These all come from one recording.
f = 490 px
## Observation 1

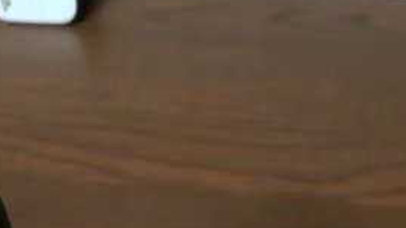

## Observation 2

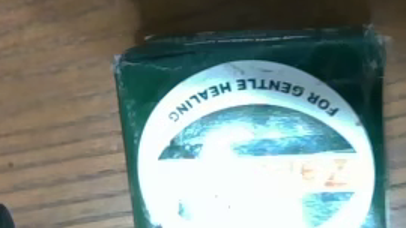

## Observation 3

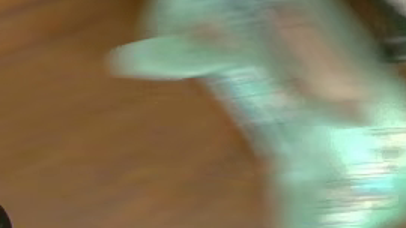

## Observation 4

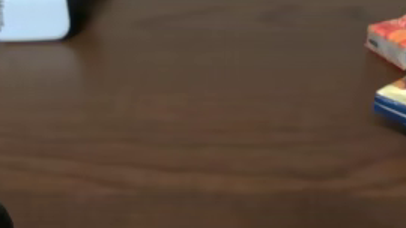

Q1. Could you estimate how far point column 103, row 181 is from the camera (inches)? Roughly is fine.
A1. 14

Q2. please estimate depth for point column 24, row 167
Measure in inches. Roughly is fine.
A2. 14

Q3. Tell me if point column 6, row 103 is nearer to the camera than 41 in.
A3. Yes

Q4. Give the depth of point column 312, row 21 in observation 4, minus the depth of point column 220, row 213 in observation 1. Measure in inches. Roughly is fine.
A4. 8

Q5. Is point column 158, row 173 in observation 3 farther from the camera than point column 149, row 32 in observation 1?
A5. No

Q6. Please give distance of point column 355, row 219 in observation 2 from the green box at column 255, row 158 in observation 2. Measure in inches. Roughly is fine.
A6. 1

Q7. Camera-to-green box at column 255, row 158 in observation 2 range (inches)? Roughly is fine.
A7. 4

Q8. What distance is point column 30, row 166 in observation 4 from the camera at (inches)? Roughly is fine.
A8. 14

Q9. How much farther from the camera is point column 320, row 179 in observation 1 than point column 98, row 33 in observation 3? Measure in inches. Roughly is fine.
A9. 6

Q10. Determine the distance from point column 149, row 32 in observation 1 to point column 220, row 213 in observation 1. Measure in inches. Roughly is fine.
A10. 9

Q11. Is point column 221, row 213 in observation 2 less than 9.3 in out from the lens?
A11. Yes

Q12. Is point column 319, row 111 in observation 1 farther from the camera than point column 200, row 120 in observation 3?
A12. Yes

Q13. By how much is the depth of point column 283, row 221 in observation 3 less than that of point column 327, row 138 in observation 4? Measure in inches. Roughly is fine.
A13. 7

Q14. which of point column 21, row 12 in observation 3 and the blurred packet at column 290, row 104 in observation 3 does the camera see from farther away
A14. point column 21, row 12 in observation 3

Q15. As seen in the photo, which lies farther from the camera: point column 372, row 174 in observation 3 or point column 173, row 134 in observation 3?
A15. point column 173, row 134 in observation 3

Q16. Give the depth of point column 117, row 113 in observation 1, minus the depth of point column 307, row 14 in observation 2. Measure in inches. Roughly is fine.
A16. 10

